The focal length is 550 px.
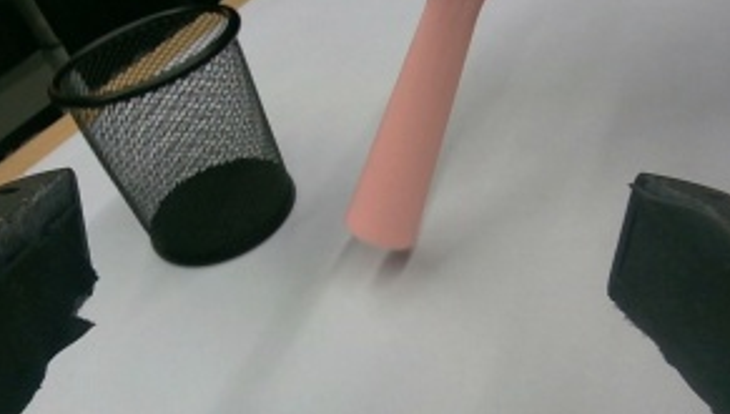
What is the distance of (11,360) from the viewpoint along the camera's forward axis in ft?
0.212

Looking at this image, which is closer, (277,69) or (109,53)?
(109,53)

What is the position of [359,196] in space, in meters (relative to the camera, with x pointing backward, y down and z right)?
(-0.224, -0.004, -0.003)

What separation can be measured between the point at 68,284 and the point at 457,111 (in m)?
0.272

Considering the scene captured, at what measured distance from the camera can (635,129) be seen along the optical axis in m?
0.276

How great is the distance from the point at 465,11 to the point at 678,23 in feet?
0.691

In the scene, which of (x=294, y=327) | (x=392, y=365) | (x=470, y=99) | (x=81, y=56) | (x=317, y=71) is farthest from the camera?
(x=317, y=71)

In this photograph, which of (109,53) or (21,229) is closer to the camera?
(21,229)

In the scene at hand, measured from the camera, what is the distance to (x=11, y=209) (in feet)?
0.230

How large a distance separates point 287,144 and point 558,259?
0.178m

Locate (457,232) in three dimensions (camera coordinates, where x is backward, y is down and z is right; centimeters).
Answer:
(-24.8, 1.1, 4.1)

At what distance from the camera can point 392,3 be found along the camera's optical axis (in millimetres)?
474

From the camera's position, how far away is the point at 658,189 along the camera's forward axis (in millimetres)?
83

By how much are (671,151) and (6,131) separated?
1.782 m

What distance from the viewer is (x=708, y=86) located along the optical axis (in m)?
0.291

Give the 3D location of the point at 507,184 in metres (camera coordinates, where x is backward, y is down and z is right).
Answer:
(-0.265, -0.011, 0.067)

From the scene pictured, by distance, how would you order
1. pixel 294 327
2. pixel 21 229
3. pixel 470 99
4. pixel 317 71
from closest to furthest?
pixel 21 229, pixel 294 327, pixel 470 99, pixel 317 71

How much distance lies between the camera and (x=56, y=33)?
5.248ft

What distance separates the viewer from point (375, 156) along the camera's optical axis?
0.219 m

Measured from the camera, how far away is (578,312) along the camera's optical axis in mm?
205

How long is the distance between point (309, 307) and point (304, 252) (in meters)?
0.034

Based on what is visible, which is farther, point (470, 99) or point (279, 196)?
point (470, 99)

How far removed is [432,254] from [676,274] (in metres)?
0.163
